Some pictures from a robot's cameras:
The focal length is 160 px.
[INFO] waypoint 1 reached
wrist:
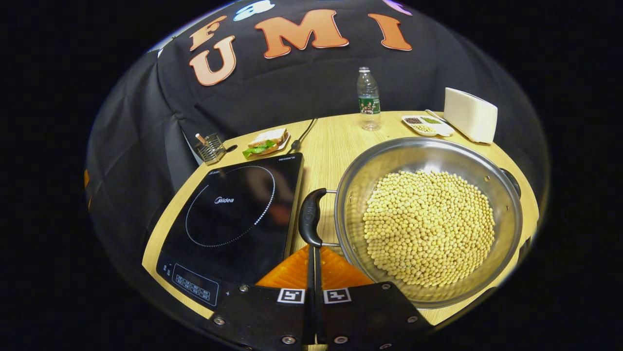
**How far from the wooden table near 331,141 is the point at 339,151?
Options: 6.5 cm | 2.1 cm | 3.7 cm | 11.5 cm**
6.5 cm

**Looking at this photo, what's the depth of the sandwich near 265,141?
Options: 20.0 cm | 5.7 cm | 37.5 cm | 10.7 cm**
37.5 cm

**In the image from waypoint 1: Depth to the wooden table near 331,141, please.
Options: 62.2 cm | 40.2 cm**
40.2 cm

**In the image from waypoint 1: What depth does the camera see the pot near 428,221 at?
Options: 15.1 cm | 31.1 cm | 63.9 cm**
15.1 cm

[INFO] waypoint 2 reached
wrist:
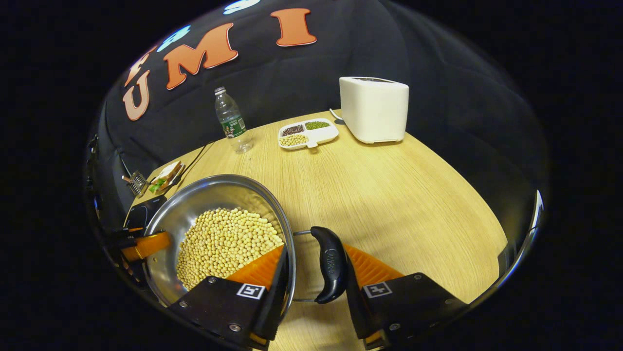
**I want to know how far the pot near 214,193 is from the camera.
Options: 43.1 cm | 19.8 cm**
19.8 cm

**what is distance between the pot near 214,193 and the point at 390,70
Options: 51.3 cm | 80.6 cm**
80.6 cm

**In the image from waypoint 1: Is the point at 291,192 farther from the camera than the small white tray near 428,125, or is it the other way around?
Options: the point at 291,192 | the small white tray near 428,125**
the small white tray near 428,125

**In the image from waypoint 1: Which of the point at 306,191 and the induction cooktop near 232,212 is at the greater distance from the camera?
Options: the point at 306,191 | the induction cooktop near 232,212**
the point at 306,191

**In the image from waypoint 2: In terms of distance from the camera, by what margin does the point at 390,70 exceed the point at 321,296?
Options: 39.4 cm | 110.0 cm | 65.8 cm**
39.4 cm

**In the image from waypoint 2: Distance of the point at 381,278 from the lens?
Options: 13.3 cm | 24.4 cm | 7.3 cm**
7.3 cm

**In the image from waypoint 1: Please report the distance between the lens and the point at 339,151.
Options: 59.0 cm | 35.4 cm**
35.4 cm

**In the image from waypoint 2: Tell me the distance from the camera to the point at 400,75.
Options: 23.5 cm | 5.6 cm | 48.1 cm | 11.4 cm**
48.1 cm

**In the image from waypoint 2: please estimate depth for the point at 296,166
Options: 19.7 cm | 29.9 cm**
29.9 cm

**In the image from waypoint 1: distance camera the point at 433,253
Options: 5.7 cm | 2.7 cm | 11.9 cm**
11.9 cm

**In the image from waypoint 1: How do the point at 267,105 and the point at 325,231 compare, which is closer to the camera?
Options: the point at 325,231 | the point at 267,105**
the point at 325,231

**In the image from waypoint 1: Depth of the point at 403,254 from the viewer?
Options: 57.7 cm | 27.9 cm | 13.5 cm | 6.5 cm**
13.5 cm

